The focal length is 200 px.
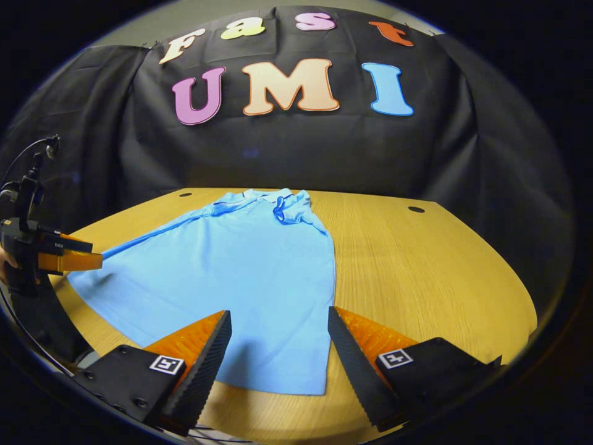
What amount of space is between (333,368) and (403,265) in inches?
8.56

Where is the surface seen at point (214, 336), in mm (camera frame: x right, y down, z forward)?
(-48, 79, 94)

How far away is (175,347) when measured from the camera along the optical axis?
0.072 meters

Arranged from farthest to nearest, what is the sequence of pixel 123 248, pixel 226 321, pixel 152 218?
pixel 152 218 → pixel 123 248 → pixel 226 321

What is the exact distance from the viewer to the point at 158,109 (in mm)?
630

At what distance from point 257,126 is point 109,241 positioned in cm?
66.2

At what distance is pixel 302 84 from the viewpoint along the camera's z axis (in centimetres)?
57.4

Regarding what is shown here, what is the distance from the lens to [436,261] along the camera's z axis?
0.285 meters

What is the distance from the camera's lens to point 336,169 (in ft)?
2.325

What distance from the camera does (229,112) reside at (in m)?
0.644

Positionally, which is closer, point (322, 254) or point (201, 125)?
point (322, 254)

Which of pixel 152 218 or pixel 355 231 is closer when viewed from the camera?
pixel 355 231

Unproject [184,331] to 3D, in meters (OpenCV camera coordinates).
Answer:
(-0.070, 0.079, 0.093)

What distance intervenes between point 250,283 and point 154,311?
5.51 inches

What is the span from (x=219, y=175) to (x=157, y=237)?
50.3 cm

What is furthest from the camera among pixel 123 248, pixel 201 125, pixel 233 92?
pixel 201 125

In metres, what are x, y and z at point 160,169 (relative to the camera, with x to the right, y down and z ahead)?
(-0.669, -0.309, 0.782)

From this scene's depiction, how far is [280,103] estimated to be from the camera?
2.026 feet

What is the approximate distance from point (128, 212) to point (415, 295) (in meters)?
0.821

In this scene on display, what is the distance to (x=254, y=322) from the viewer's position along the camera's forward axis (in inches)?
7.32

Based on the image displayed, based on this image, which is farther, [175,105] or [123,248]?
[175,105]

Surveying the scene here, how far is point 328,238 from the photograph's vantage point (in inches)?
14.46

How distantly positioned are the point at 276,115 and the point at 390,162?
0.471 meters
